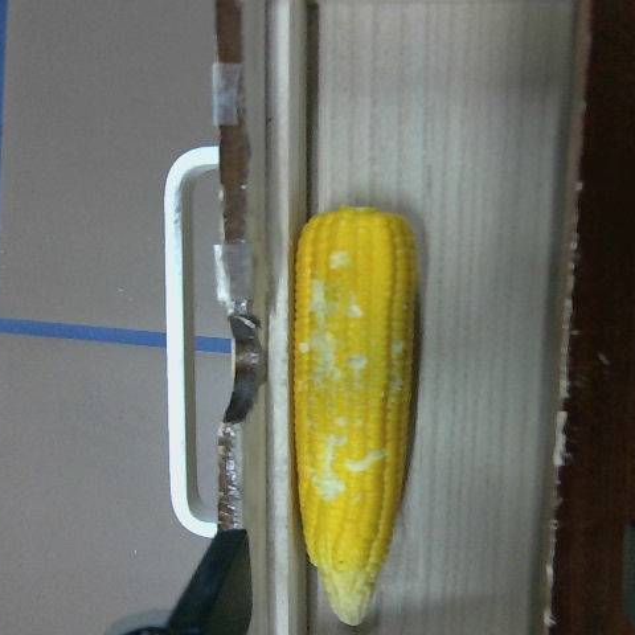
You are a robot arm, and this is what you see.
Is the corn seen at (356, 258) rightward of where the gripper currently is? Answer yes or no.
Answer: no
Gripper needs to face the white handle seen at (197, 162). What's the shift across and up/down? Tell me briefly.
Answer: 89 millimeters left and 111 millimeters up, then it's aligned.
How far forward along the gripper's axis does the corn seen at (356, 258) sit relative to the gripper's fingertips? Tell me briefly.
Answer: About 67 millimeters.
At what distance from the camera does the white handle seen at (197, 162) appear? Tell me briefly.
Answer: I'd say 250 millimeters.
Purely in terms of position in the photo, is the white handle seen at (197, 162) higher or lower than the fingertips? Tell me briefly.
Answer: The white handle seen at (197, 162) is higher in the photo.
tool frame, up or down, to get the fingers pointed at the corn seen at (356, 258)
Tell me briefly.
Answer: The gripper should go up.
